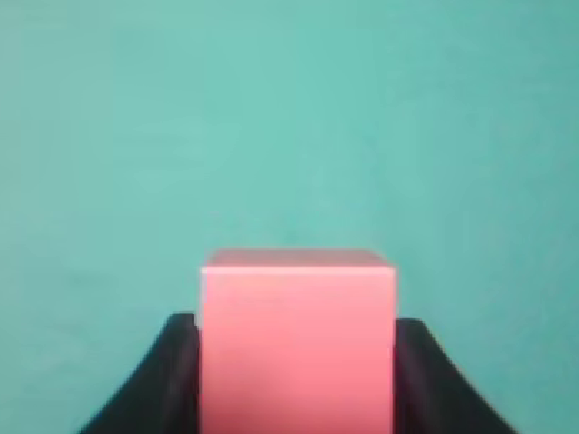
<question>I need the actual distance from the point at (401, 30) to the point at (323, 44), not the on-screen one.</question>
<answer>about 25 millimeters</answer>
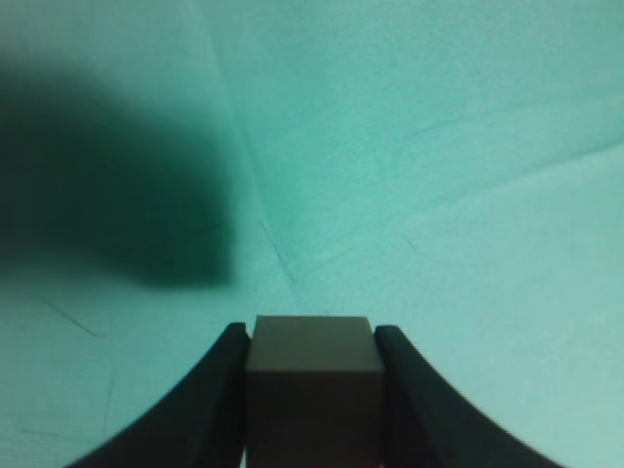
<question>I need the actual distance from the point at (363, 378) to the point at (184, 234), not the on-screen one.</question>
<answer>about 107 millimeters</answer>
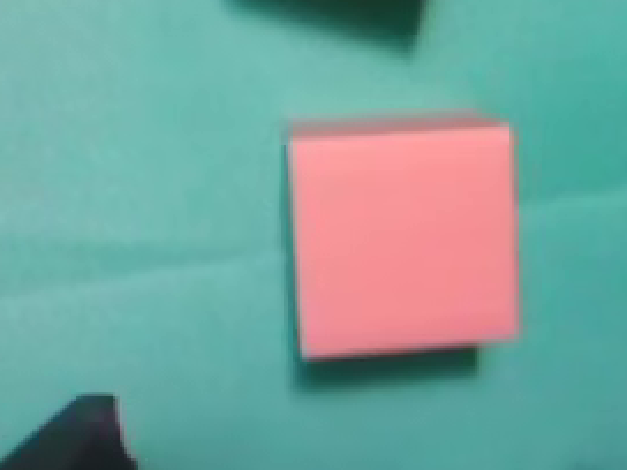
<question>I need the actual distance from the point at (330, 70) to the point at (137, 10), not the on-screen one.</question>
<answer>about 31 millimeters</answer>
